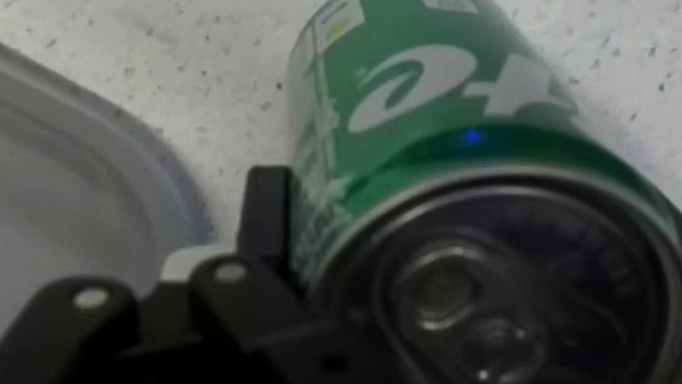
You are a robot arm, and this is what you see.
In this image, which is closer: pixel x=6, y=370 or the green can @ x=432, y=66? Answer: Pixel x=6, y=370.
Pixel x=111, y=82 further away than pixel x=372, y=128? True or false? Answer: True.
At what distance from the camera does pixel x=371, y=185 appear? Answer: 11.9 centimetres.
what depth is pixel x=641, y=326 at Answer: 12.6 centimetres.
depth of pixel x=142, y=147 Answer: 24.2 centimetres.
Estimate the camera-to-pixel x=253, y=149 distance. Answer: 25.3 centimetres.
